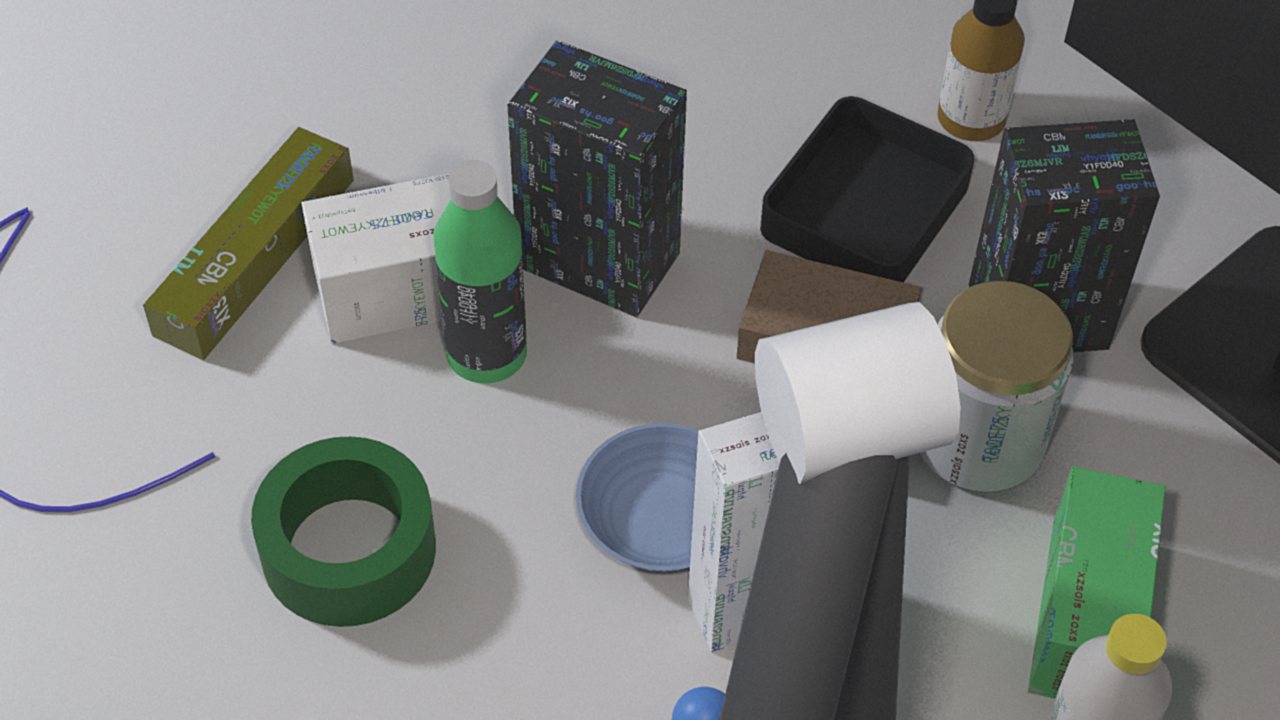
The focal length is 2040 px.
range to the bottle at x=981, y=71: 1.47 metres.
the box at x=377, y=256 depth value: 1.36 metres.
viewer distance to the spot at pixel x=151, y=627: 1.28 metres.
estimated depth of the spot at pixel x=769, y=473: 1.12 metres.
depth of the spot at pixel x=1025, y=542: 1.32 metres.
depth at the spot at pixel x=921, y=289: 1.44 metres.
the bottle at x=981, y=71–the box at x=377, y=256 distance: 0.46 metres.
